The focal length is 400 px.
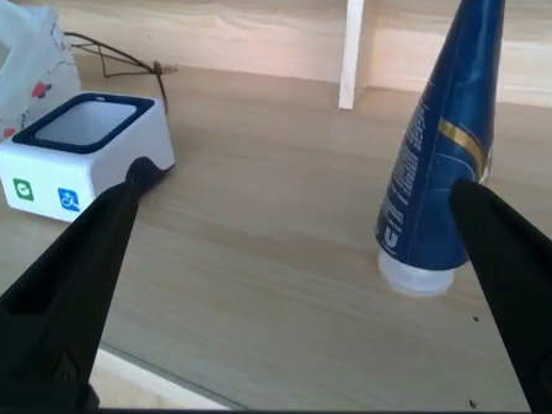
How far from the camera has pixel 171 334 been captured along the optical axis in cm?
25.6

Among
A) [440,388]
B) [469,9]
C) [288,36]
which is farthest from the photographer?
[288,36]

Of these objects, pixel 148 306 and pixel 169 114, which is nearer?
pixel 148 306

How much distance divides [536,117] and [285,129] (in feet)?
1.018

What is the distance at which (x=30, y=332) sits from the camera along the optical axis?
0.232ft

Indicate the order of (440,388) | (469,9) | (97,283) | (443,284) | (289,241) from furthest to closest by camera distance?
(289,241)
(443,284)
(440,388)
(469,9)
(97,283)

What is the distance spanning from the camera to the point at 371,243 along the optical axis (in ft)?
1.055

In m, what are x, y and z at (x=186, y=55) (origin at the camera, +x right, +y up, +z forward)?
(-0.169, 0.286, 0.763)

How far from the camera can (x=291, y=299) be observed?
0.277 metres

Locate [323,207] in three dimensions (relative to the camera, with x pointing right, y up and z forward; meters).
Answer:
(0.043, 0.000, 0.364)

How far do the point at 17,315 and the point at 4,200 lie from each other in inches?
15.22

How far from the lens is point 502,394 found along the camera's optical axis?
218 millimetres

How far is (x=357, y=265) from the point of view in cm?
30.1

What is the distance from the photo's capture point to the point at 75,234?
93 millimetres

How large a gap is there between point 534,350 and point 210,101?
0.572 meters

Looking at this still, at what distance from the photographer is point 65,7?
0.842m

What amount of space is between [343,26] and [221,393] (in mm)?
555

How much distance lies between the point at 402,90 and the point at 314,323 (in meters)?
0.450

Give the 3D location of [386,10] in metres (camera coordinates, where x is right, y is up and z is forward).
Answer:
(0.152, 0.269, 0.557)

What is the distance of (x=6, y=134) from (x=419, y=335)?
0.505 m

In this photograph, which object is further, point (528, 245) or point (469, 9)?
point (469, 9)

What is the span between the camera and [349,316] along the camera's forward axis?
0.264m

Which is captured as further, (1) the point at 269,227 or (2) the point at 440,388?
(1) the point at 269,227
